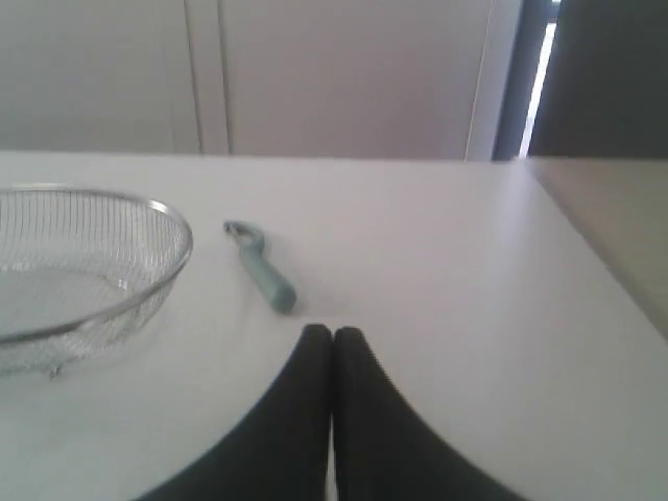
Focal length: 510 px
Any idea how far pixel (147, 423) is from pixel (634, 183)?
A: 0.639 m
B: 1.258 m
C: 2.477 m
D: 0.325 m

A

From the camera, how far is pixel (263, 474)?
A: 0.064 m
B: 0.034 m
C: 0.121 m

A

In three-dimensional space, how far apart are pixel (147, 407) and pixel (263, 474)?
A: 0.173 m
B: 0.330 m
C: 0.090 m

B

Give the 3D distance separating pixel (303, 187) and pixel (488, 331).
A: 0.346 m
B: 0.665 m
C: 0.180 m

A

